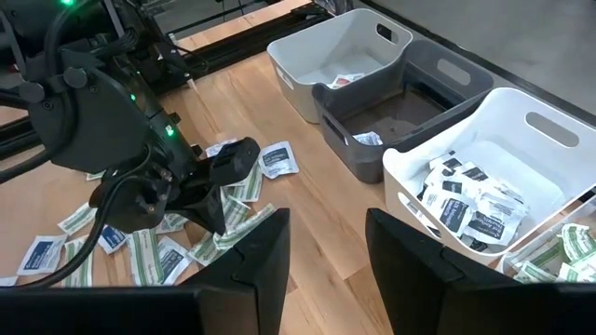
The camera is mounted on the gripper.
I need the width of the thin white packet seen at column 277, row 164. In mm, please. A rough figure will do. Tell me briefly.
About 48 millimeters, judging by the image.
